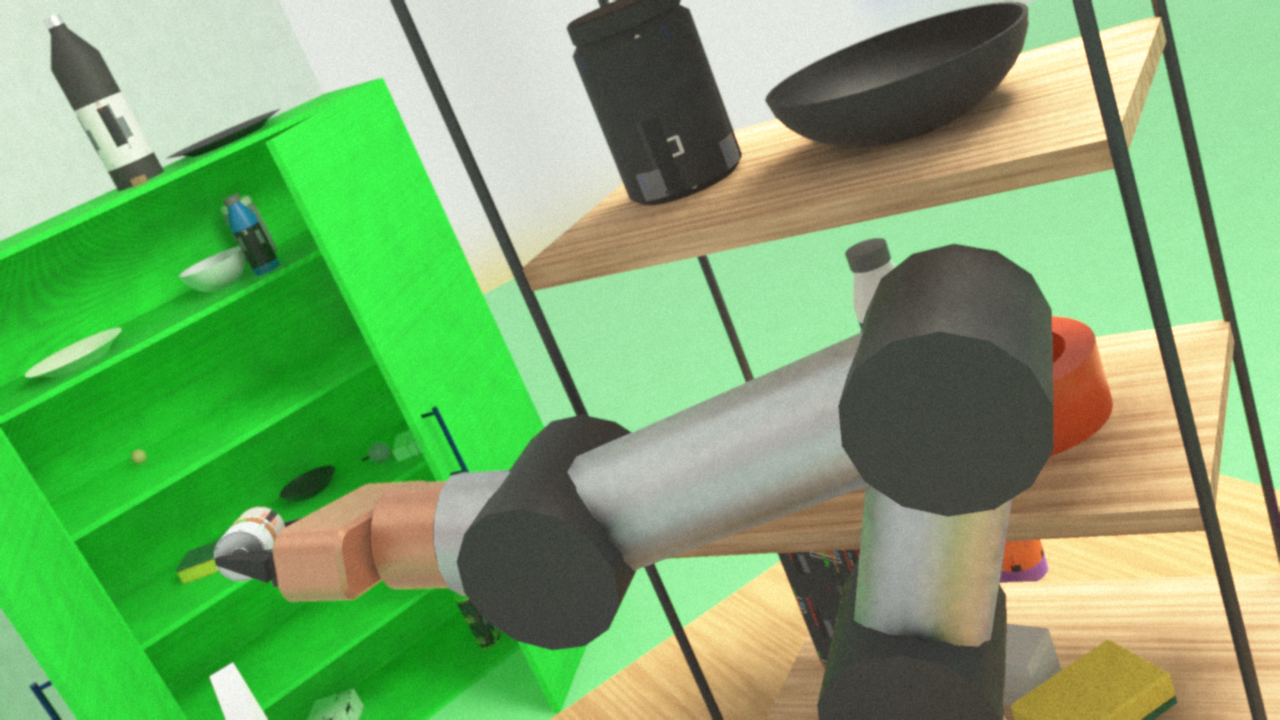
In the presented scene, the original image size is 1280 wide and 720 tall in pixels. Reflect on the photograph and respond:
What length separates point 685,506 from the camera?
64.4 centimetres

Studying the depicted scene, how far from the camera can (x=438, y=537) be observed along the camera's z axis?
712mm

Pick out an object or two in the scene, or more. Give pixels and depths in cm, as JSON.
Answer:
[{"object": "jar", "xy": [655, 98], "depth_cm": 76.5}, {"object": "bowl", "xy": [910, 95], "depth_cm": 66.4}]

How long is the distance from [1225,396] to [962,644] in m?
0.269

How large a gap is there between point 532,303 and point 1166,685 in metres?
0.500

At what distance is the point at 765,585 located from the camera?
3.870ft

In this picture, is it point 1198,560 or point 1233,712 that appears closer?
point 1233,712

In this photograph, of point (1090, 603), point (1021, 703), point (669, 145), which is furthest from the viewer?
point (1090, 603)

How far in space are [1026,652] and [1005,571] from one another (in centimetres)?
17.1

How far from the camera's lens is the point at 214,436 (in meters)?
2.269

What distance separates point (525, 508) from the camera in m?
0.661

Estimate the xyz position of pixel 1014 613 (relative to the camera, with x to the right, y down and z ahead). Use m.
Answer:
(0.303, 0.205, 0.977)

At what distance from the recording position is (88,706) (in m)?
1.715

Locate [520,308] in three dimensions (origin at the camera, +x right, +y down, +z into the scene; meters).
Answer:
(-0.487, -0.210, 4.933)

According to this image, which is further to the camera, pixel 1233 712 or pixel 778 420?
pixel 1233 712

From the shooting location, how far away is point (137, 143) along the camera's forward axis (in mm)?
2160

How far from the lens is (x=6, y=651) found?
2.846 m

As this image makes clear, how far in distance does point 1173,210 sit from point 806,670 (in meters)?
2.779
